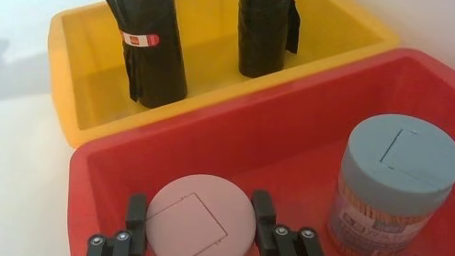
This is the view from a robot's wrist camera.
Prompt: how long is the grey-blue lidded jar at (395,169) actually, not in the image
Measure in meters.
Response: 0.086 m

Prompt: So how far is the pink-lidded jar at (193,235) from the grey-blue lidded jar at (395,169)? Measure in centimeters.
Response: 9.6 cm

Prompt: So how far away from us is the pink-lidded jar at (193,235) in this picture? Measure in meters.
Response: 0.158 m

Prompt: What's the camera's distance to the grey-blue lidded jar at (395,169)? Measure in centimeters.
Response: 16.2 cm

